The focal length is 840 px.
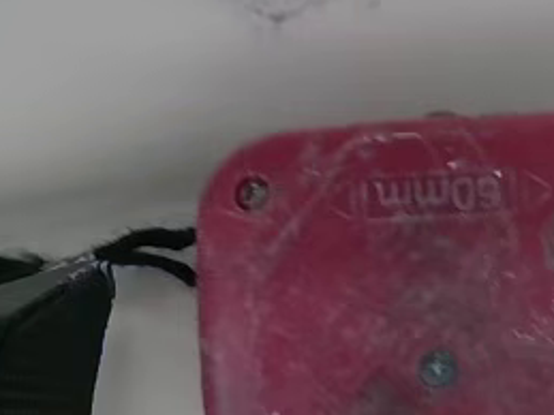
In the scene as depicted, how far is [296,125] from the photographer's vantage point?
0.374 feet

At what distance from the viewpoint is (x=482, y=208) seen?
90 mm

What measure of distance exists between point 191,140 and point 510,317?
0.162ft

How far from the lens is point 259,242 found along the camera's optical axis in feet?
0.302

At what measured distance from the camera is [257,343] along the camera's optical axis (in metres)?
0.092

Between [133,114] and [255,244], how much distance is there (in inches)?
1.30

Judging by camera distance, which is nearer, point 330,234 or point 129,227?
point 330,234

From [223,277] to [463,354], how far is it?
0.027 metres

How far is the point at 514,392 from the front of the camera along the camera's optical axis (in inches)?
3.44

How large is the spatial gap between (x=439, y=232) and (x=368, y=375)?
0.017 metres

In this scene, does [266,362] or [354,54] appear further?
[354,54]

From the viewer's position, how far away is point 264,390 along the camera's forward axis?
92 mm

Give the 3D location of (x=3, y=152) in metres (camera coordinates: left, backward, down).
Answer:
(0.037, -0.115, -0.007)

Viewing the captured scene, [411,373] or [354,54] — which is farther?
[354,54]

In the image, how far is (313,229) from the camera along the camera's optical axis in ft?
0.299

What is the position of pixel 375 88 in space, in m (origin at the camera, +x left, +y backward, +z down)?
(-0.013, -0.114, -0.016)

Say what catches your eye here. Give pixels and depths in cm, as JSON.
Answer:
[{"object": "single red tape measure", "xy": [441, 351], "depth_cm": 9.0}]

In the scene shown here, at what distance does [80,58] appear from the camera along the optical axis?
117 millimetres
